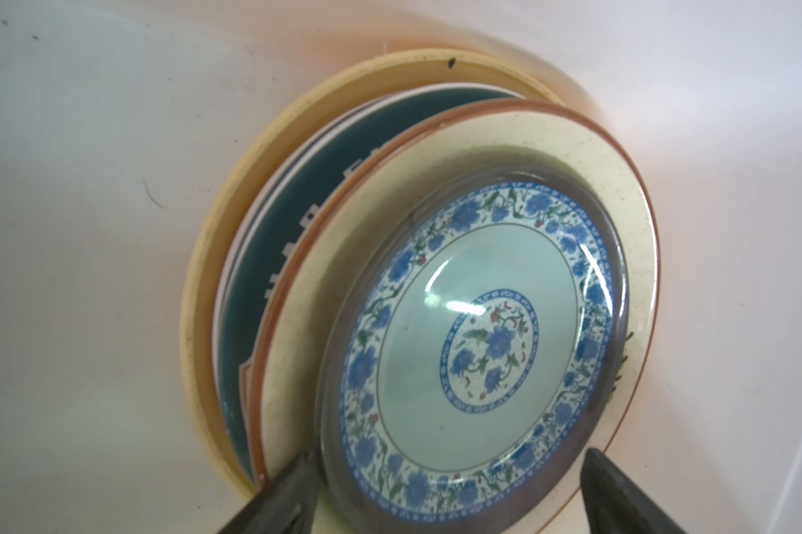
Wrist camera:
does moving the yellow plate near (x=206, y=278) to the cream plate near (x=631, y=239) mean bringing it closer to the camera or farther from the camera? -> farther
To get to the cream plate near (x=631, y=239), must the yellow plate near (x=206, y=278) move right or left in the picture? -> right
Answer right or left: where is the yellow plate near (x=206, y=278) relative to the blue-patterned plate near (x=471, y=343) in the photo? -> left
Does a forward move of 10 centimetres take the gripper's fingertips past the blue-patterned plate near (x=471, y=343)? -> Yes.
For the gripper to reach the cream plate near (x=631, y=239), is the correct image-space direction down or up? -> up
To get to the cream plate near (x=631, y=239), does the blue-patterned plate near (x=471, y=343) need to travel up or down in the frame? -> up
